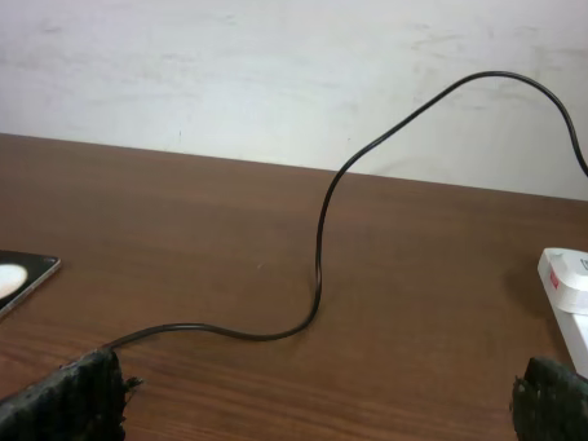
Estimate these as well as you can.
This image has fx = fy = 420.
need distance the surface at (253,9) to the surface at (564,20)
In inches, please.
15.1 inches

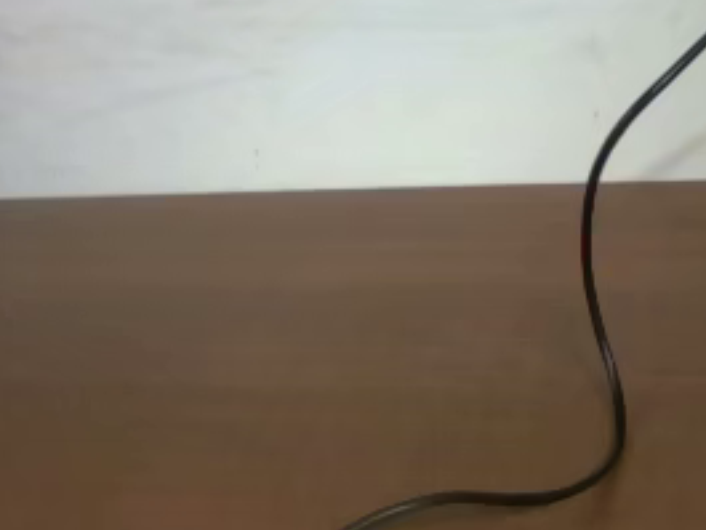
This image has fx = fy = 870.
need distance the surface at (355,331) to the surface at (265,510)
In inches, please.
5.5 inches

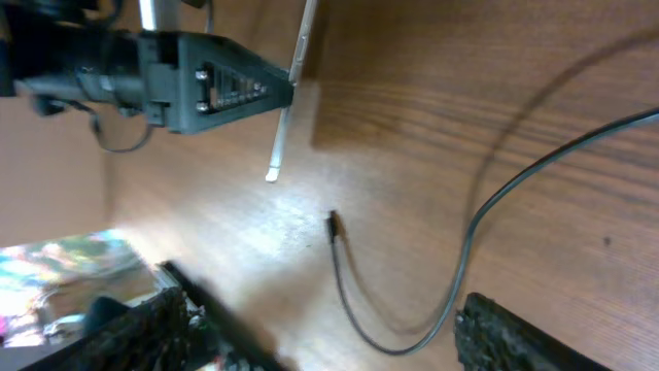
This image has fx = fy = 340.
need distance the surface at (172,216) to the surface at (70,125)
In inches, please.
15.2 inches

